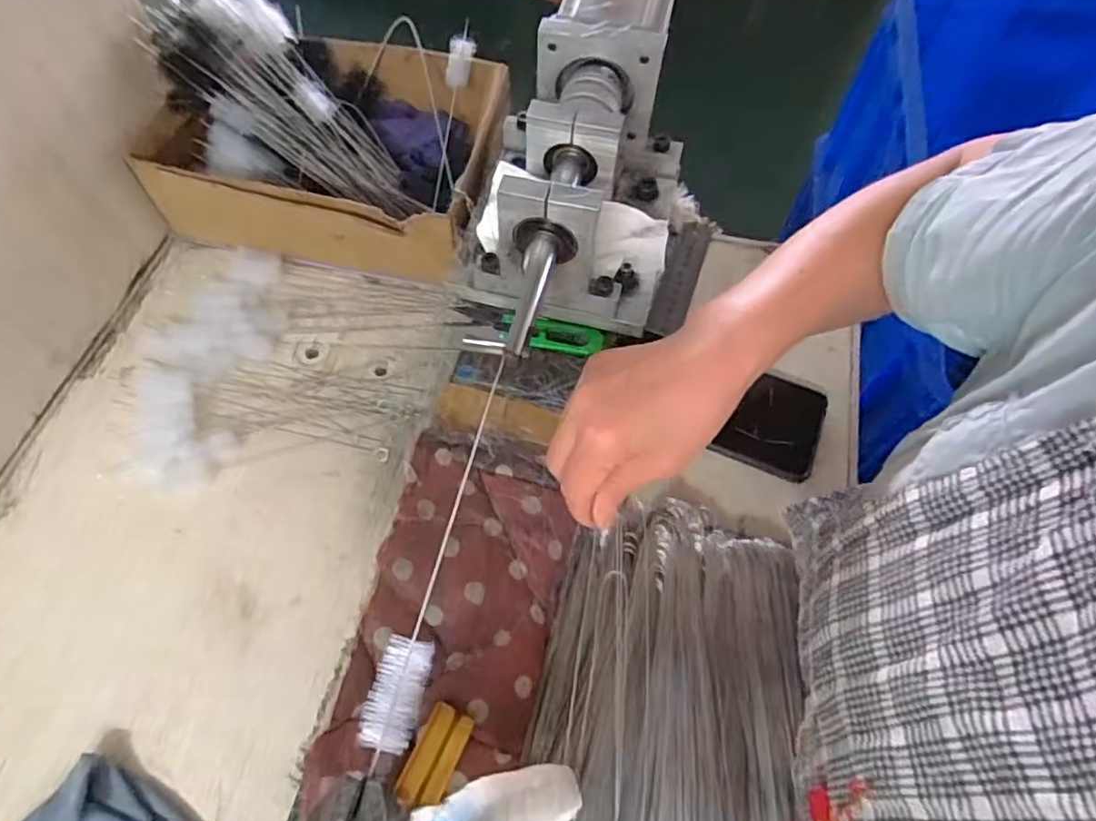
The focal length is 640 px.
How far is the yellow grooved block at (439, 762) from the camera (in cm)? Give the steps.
Endpoints: (456, 709), (410, 810)
True size ≈ 5.8 cm
Apparent size = sqrt((456 - 410)^2 + (810 - 709)^2) = 111 px
Distance from the camera = focal length * true size / apparent size = 640 * 5.8 / 111 = 33.4 cm
